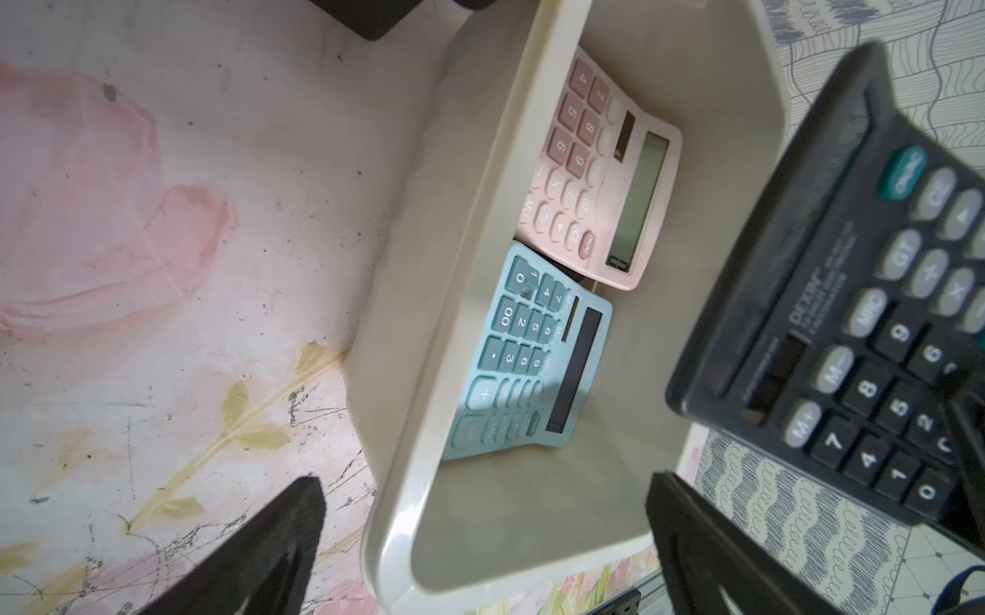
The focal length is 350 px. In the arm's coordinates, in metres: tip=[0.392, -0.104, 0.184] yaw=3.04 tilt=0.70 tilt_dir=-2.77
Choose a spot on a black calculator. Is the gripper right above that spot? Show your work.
Black calculator: at (836, 342)
Where the gripper would land: (437, 445)
Offset right in the image ≈ 0.120 m
Offset up in the image ≈ 0.030 m
Image right, in the arm's axes = (cos(yaw), sin(yaw)) = (cos(3.04), sin(3.04)) = (-0.995, 0.101)
Image up, in the arm's axes = (-sin(yaw), cos(yaw)) = (-0.101, -0.995)
Move = offset right · image right + offset up · image up = 0.120 · (-0.995, 0.101) + 0.030 · (-0.101, -0.995) = (-0.122, -0.018) m
Target = tip + move = (0.392, -0.104) + (-0.122, -0.018) = (0.270, -0.122) m
Distance to move = √((-0.122)² + (-0.018)²) = 0.123 m
Lined up (within 0.02 m)? 0.123 ≥ 0.02, so no
